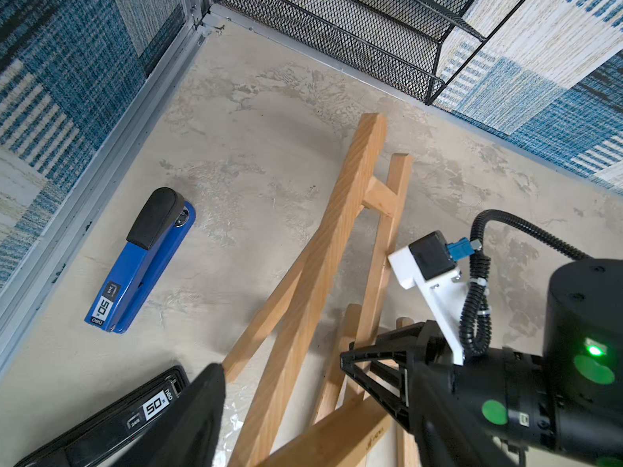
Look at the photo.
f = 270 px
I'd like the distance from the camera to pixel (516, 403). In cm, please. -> About 17.0 centimeters.
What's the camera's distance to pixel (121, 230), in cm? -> Estimated at 32.5 centimeters.
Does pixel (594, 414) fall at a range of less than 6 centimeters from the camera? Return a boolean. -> false
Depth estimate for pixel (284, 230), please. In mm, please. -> About 365 millimeters.
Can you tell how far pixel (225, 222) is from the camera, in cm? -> I'd estimate 35.2 centimeters.
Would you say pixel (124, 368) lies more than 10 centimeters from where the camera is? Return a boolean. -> true
